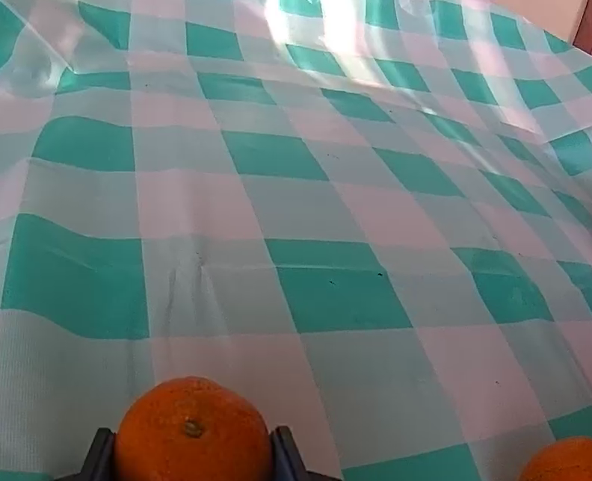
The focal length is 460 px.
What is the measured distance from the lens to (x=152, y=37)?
1.354ft

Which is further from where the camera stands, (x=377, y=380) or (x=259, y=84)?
(x=259, y=84)

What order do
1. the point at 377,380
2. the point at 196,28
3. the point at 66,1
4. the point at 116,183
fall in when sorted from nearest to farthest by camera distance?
the point at 377,380, the point at 116,183, the point at 66,1, the point at 196,28

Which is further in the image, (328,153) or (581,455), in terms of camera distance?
(328,153)

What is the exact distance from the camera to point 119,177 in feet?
0.741

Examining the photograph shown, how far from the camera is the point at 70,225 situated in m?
0.180

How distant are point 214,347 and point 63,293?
0.058 m

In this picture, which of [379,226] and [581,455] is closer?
[581,455]

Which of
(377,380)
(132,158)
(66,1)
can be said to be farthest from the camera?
(66,1)

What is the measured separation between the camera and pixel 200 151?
26.7cm

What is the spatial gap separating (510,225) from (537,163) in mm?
232

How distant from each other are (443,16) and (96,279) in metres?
0.613

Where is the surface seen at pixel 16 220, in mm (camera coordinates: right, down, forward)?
(-111, -12, 162)

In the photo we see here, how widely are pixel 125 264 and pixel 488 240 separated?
0.737 feet

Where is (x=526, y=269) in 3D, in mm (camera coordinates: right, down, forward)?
(153, 12, 277)

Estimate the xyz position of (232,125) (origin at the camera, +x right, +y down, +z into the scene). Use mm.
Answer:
(-40, -80, 309)

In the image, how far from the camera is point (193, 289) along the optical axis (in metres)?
0.178

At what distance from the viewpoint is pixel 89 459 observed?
0.087 m

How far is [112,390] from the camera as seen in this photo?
0.432 ft

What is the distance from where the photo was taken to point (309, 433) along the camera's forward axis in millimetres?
143

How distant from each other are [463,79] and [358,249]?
17.61 inches

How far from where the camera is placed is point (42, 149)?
219mm

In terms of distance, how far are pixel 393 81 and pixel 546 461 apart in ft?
1.527
